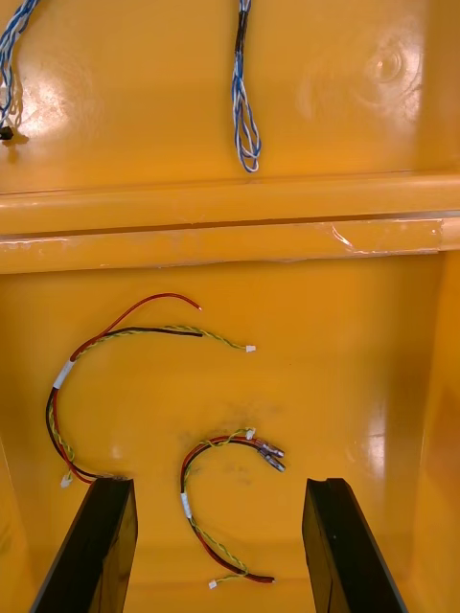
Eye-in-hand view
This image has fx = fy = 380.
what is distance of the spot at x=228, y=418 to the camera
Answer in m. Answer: 0.261 m
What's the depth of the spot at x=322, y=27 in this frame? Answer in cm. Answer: 19.7 cm
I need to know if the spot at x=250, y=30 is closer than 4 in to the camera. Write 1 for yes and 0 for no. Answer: 0
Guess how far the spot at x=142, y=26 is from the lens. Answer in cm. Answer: 19.6 cm
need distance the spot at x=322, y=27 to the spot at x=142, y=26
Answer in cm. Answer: 9.5 cm
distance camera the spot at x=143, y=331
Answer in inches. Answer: 9.6 in
